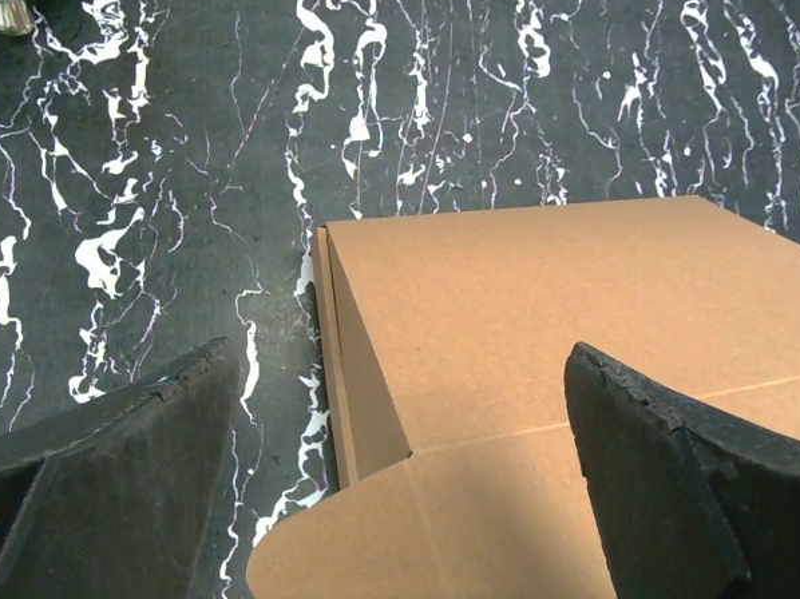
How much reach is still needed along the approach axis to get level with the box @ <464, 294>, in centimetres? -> approx. 8.1 centimetres
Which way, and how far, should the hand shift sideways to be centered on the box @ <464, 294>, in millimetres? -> right 27 millimetres
